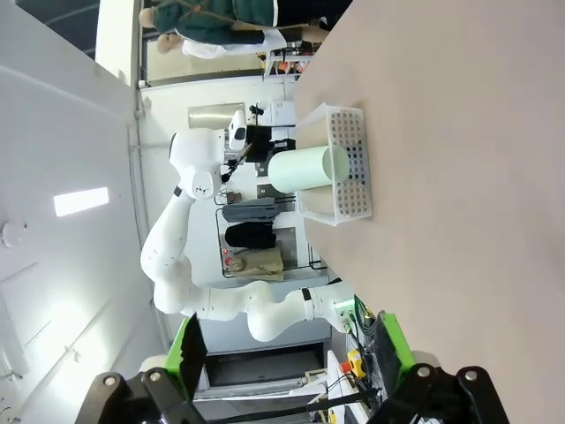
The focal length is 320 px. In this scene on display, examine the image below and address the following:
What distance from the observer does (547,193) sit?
0.187m

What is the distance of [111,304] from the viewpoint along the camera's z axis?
2.896 m

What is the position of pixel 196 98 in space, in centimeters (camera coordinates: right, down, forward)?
(-116.3, -164.2, 393.3)

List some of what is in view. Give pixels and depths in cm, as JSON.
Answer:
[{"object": "basket", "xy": [353, 163], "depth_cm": 53.1}, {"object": "mint cup", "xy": [305, 168], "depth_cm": 54.8}]

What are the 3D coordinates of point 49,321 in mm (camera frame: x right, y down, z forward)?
(-1663, 708, 1762)

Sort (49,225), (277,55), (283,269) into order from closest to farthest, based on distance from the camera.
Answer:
(49,225)
(277,55)
(283,269)

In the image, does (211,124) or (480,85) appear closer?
(480,85)

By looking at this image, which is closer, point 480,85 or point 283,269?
point 480,85

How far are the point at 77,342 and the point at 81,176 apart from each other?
56.28 inches

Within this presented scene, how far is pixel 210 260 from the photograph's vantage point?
4284 mm

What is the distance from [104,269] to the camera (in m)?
2.823

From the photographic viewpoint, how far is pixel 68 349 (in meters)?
1.933

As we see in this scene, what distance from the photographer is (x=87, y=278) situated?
2.447m

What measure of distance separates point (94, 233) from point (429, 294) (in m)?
3.008

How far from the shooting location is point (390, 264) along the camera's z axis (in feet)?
1.647

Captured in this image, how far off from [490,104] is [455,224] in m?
0.140

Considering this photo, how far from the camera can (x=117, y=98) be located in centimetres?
315.0

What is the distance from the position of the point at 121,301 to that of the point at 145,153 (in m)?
1.970
